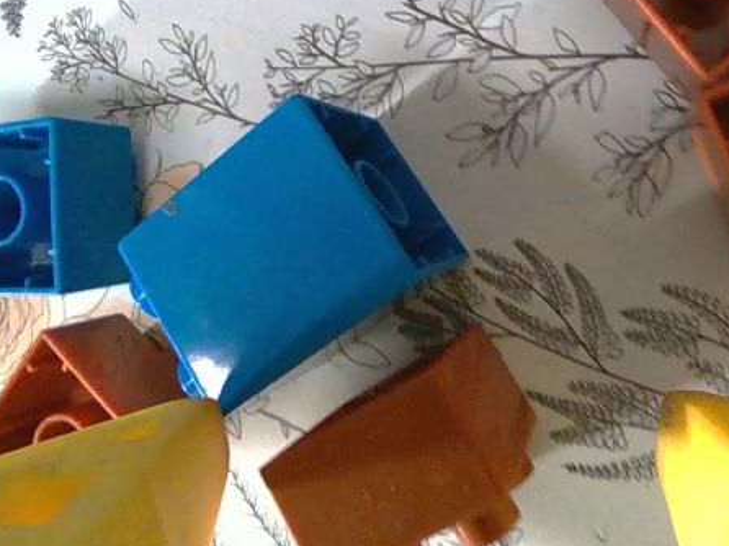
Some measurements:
Would light from a torch held at the orange-brown brick at x=398, y=455 have to travel right or left across the picture to reach the blue brick at x=283, y=250?
Answer:
left
In a horizontally flipped copy of this image, which side of the orange-brown brick at x=398, y=455 would the blue brick at x=283, y=250 be on, left or right?
Answer:
right
If you slide a card upward over the picture from the bottom, which of the orange-brown brick at x=398, y=455 or the blue brick at x=283, y=250 disappears later?
Answer:
the blue brick
